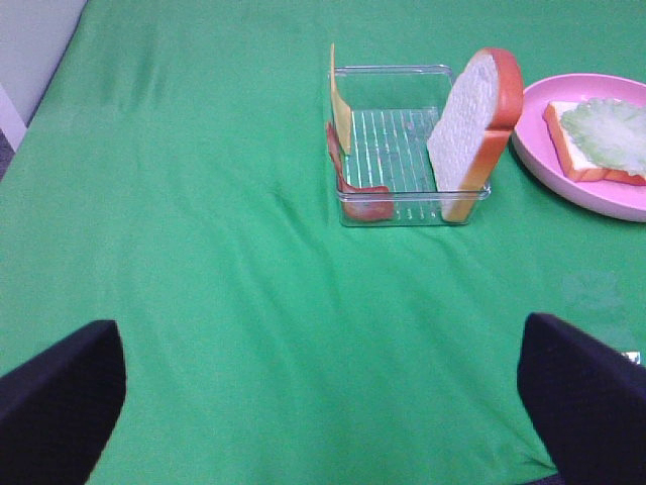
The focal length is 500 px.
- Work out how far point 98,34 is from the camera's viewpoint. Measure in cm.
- Point 98,34 sits about 65.6 cm away.
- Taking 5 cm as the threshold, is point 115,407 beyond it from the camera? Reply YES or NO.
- YES
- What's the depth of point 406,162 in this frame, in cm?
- Point 406,162 sits about 51.3 cm away.
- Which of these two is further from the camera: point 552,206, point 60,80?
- point 60,80
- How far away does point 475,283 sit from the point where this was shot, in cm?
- Somewhere near 42.1 cm.
